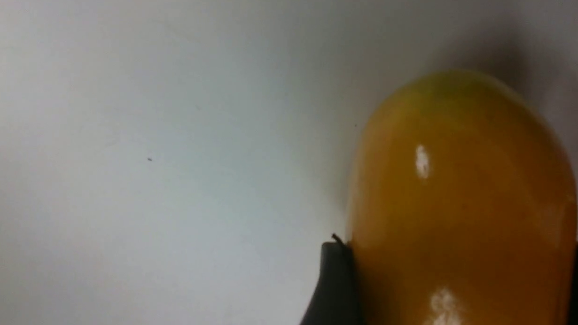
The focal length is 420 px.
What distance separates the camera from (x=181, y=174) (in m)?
0.13

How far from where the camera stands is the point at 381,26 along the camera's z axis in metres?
0.12

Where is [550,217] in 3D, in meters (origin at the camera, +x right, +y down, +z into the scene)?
(0.056, 0.012, 0.092)

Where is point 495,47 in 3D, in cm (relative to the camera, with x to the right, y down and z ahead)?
(6.1, -3.4, 12.6)

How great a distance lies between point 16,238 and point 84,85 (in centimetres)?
5.7

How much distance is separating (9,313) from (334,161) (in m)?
0.12

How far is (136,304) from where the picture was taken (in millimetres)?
149

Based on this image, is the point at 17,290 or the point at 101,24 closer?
the point at 101,24

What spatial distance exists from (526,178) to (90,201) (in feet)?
0.39

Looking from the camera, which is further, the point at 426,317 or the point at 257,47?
the point at 257,47

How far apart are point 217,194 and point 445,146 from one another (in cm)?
7.3

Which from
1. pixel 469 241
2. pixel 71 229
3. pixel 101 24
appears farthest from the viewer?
pixel 71 229

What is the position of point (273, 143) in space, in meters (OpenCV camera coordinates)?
(-0.005, -0.006, 0.131)

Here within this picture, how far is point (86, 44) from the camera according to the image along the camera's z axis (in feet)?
0.38

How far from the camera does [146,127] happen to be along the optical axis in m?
0.13

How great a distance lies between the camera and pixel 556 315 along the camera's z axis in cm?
9.4

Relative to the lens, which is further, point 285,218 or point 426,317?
point 285,218

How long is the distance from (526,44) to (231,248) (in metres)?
0.11

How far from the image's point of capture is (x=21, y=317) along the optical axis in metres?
0.15

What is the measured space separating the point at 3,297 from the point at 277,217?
0.10m

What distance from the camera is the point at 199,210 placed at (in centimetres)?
13.7

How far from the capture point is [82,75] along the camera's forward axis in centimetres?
11.8

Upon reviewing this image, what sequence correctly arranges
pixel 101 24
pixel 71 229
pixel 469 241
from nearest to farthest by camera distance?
pixel 469 241 → pixel 101 24 → pixel 71 229
